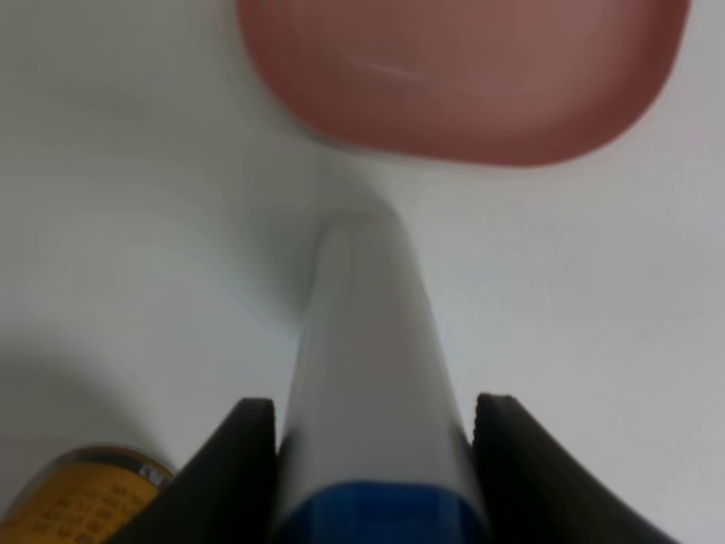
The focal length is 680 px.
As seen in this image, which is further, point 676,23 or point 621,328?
point 621,328

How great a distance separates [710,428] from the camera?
245 mm

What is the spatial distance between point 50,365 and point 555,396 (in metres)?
0.176

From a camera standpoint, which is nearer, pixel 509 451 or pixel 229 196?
pixel 509 451

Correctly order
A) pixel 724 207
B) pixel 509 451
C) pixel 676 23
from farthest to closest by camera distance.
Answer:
1. pixel 724 207
2. pixel 676 23
3. pixel 509 451

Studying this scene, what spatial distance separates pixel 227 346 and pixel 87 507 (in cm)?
6.5

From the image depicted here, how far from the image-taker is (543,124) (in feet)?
0.721

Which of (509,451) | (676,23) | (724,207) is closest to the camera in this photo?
(509,451)

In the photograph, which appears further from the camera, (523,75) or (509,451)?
(523,75)

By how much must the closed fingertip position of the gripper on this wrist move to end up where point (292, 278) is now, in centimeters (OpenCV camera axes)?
(-2.8, -3.0, 11.4)

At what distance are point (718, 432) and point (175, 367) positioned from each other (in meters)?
0.193

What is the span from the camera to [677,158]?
0.230 m

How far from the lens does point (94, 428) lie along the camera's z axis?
24.1cm

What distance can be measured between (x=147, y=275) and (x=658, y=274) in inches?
6.87

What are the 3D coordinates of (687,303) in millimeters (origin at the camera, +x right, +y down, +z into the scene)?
(113, 9, 238)

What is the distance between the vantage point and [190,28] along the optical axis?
0.220 m

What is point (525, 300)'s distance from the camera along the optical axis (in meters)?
0.237

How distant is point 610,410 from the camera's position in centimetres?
24.3

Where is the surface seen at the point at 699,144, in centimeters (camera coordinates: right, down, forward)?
(11.3, -4.4, 22.9)

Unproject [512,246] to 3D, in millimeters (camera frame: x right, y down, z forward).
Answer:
(52, -10, 233)

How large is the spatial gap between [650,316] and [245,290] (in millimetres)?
140

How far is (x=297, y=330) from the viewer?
9.32 inches

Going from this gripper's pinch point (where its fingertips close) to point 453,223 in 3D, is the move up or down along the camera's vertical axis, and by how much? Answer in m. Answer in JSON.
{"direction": "up", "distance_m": 0.048}

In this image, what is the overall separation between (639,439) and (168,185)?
0.186 m

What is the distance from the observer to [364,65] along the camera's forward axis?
0.218 meters

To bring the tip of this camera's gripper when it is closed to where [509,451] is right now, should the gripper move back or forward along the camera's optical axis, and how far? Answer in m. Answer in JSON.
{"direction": "back", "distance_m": 0.022}

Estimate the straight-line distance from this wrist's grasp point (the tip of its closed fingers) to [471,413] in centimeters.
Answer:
12.9
